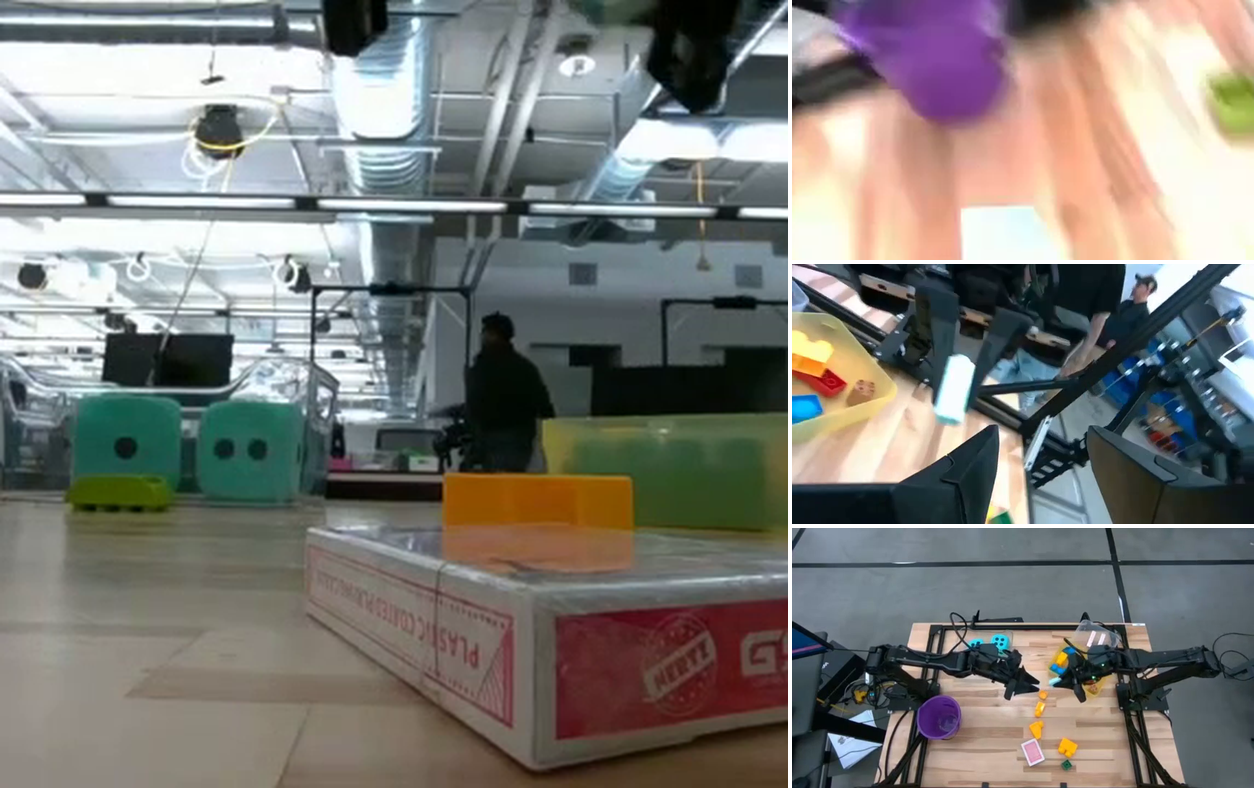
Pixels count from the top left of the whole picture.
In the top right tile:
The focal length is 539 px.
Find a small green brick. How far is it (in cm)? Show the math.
Location: (1239, 100)
Edges: (1227, 72), (1247, 140)
Apparent size = √((1247 − 1227)² + (140 − 72)²) = 71 px
True size ≈ 6.0 cm
Depth = focal length × true size ÷ apparent size = 539 × 6.0 ÷ 71 = 45.5 cm
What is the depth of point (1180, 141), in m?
0.448
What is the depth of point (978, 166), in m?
0.521
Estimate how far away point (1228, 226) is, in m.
0.388
